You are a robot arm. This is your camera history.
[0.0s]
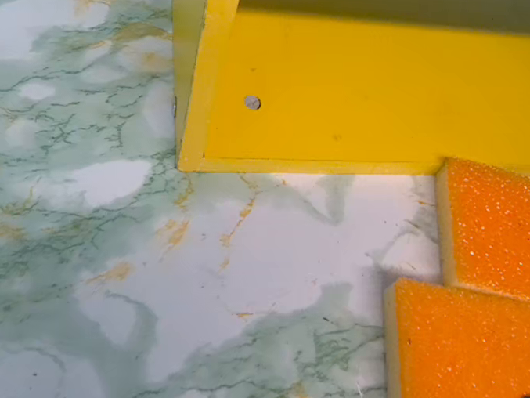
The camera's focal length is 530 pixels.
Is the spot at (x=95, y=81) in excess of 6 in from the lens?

Yes

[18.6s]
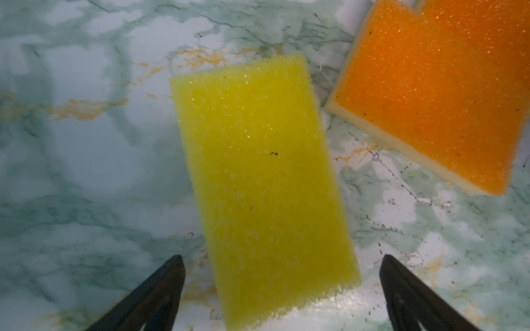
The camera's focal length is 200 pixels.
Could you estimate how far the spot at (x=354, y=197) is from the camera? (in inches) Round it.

5 in

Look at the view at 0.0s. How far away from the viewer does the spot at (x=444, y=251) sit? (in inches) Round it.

11 in

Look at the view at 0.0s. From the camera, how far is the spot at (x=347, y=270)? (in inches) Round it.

11 in

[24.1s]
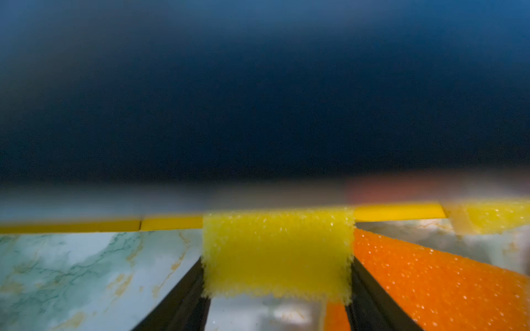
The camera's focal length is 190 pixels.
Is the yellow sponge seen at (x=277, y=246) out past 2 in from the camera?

Yes

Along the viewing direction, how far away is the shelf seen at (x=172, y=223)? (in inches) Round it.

5 in

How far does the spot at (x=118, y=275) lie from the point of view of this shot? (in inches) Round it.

5 in

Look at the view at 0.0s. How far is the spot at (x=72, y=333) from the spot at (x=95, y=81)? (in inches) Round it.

5 in

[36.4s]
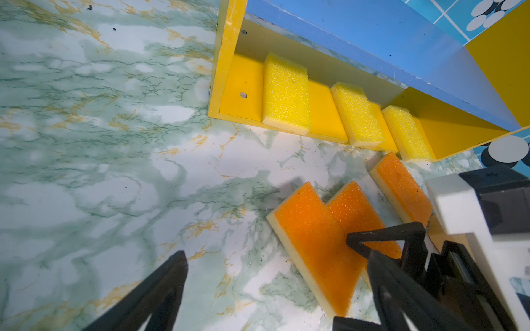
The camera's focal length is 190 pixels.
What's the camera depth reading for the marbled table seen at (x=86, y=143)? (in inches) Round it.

7 in

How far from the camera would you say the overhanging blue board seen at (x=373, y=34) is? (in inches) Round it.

8 in

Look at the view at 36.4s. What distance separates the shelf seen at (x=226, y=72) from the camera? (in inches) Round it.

7 in

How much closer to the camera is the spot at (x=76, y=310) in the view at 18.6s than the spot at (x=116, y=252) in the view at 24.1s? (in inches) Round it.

1 in

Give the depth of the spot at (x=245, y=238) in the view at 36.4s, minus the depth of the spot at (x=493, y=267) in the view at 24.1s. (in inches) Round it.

4 in

